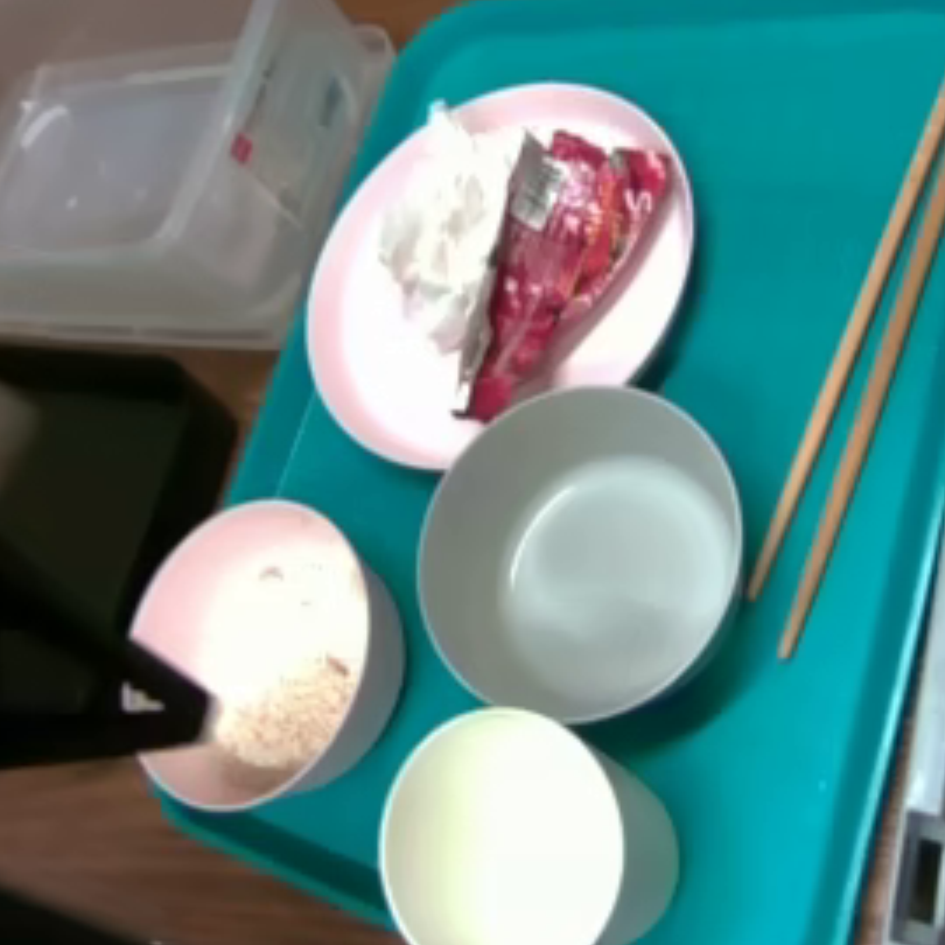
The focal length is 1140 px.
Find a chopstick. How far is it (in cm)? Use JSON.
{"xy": [841, 491], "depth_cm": 39.5}
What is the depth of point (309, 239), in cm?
55.1
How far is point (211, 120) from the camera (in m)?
0.48
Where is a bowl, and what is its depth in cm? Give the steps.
Pixel: (579, 540)
Edges: (421, 556), (740, 556)
Size in the image = 740 - 421 = 319 px
Real size ≈ 11.5 cm
Depth = focal length · real size / size in the image = 1140 · 11.5 / 319 = 41.1 cm
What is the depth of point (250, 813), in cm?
46.6
